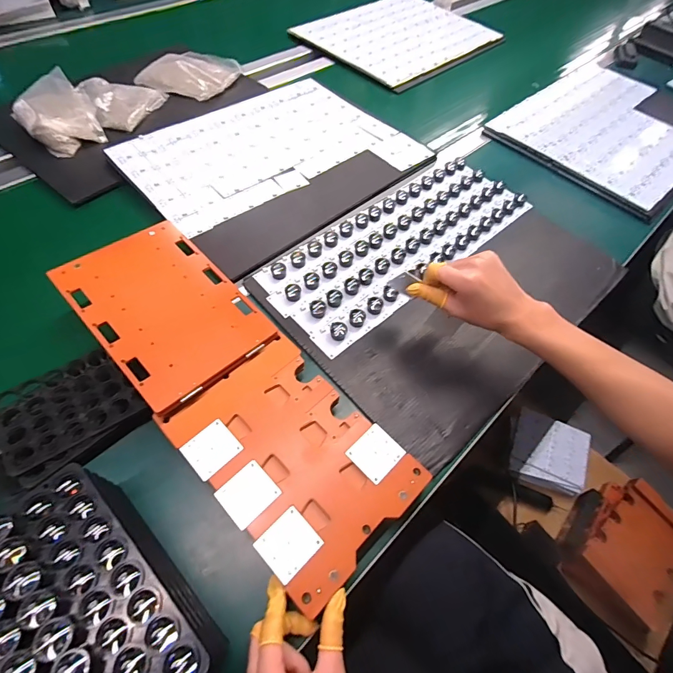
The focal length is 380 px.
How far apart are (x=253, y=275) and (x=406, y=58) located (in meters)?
0.783

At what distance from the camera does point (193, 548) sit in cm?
37.4

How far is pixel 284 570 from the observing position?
34.0 cm

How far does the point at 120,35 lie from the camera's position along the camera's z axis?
1070 millimetres

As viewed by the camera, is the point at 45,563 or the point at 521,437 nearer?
the point at 45,563

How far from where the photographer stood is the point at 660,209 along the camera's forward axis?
0.680 m

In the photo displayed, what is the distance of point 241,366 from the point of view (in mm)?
444

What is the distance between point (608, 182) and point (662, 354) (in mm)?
797

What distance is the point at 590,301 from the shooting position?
0.568 metres

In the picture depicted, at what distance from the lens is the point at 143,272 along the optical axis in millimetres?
473

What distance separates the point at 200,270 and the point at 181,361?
0.132m

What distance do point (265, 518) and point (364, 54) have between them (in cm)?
106.2

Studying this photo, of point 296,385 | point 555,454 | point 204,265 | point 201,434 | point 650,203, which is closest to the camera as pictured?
point 201,434

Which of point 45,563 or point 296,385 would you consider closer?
point 45,563

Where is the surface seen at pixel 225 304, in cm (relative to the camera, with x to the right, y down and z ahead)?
(-13.6, -3.9, 46.7)

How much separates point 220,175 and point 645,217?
0.742m

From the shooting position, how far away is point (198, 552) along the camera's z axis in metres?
0.373

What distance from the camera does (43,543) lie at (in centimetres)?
29.3

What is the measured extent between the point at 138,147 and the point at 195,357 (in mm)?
471

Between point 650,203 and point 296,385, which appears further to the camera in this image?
point 650,203

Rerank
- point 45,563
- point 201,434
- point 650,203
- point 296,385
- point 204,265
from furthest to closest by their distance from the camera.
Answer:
1. point 650,203
2. point 204,265
3. point 296,385
4. point 201,434
5. point 45,563

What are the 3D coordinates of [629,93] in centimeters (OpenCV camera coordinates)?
(67.5, -56.0, 88.3)

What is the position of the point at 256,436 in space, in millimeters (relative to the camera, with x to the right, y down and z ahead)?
(-84, 105, 404)
